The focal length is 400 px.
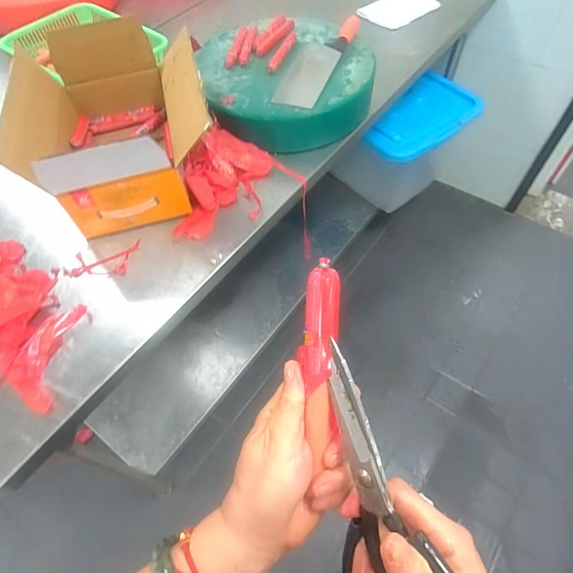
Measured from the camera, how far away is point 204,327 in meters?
1.26

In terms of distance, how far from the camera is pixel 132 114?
0.92 metres

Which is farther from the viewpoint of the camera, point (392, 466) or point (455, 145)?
point (455, 145)

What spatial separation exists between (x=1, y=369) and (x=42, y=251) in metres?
0.23

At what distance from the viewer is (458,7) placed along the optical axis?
1091 mm

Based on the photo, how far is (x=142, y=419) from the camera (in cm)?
113.6

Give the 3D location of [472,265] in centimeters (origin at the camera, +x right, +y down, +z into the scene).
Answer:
(73.8, -8.3, 159.8)

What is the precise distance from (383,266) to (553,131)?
2.426 feet

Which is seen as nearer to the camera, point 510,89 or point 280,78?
point 280,78

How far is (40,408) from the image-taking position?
0.57 meters

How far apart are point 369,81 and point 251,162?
1.001ft

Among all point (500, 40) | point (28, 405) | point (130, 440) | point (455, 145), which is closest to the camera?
point (28, 405)

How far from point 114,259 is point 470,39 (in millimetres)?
1420

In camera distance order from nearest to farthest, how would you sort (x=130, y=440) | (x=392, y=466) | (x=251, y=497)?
1. (x=251, y=497)
2. (x=130, y=440)
3. (x=392, y=466)

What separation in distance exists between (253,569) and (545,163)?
1765 millimetres

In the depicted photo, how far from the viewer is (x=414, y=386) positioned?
52.57 inches

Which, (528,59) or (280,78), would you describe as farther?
(528,59)

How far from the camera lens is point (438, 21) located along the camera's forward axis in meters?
1.12

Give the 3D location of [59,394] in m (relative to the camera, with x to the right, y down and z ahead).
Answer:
(-0.339, 0.162, 0.587)

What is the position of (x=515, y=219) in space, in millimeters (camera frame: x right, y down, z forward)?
(948, -275, 1677)

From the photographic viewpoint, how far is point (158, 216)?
747mm

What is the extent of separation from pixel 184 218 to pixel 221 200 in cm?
7.9

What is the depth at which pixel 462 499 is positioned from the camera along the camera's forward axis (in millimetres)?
1169
